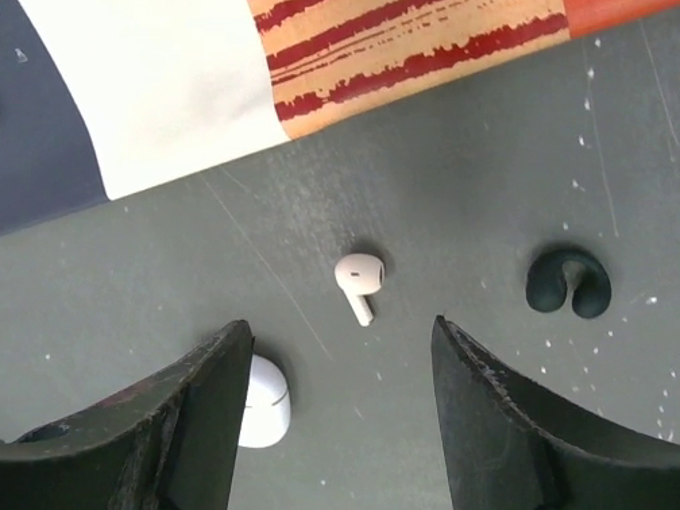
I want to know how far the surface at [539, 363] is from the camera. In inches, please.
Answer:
7.7 inches.
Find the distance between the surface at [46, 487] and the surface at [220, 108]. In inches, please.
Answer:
6.4 inches.
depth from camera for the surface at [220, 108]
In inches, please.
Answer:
7.5 inches.
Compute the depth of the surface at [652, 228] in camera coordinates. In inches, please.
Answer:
6.4 inches.
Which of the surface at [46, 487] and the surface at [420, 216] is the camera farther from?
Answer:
The surface at [420, 216].
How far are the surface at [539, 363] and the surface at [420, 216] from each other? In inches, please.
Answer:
2.8 inches.
